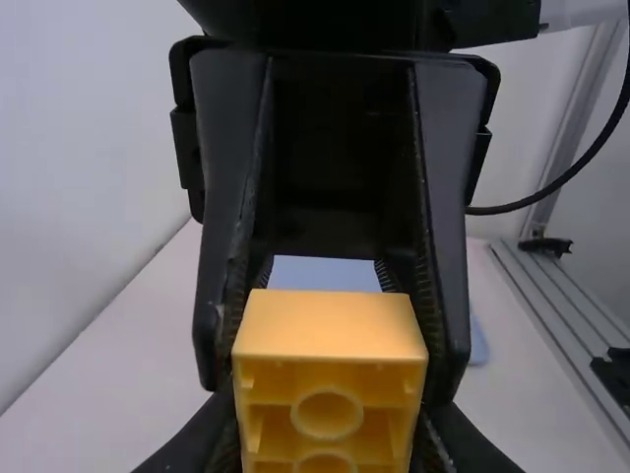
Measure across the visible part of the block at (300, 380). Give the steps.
Actual size ≈ 3.2 cm
Edges: (233, 380), (423, 380)
Size in pixels = 423 - 233 = 190 px
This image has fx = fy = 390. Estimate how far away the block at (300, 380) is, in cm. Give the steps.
Depth = focal length * actual size / size in pixels = 390 * 3.2 / 190 = 6.6 cm
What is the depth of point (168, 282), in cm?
63.4
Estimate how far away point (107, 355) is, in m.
0.480
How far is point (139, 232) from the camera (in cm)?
64.8
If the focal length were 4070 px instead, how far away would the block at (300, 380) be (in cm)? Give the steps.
Depth = focal length * actual size / size in pixels = 4070 * 3.2 / 190 = 68.5 cm
